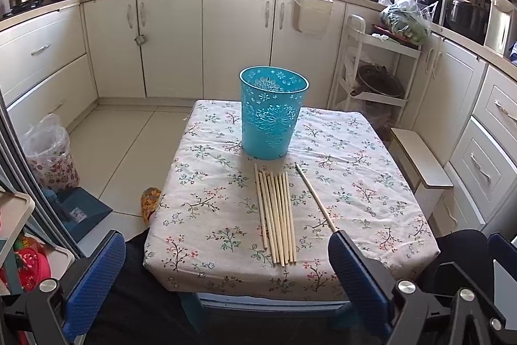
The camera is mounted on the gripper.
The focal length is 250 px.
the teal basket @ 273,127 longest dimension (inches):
7.7
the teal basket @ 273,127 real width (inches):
4.2
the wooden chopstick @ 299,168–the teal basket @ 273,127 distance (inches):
4.1
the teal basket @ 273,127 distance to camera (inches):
18.0
